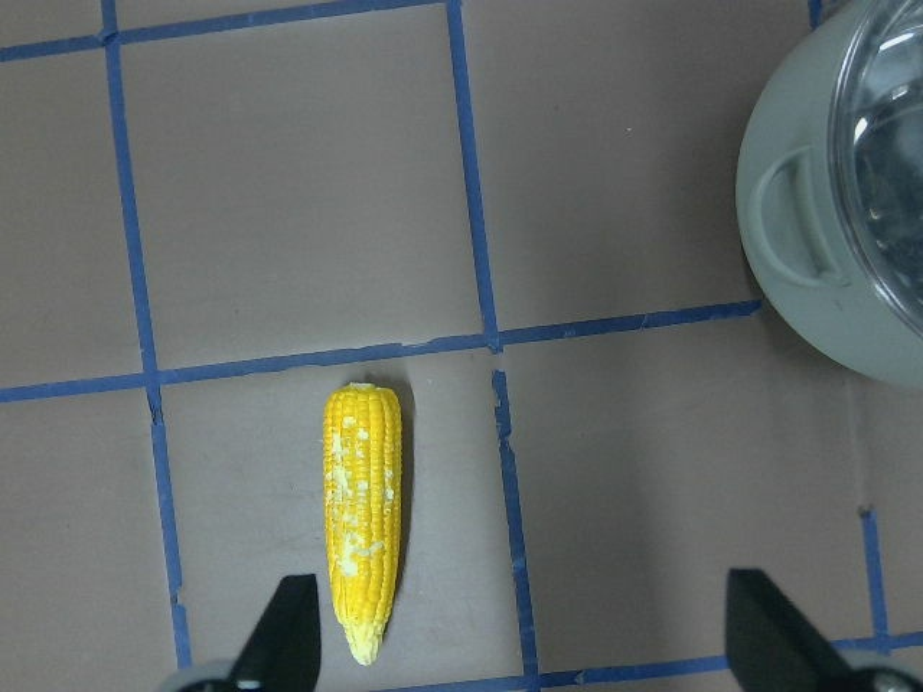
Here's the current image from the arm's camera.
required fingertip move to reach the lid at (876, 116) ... Right by 23.8 centimeters; up by 17.3 centimeters; forward by 26.3 centimeters.
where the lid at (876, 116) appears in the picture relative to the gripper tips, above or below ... Above.
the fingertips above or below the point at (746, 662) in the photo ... Above.
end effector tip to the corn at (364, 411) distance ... 26.7 centimeters.
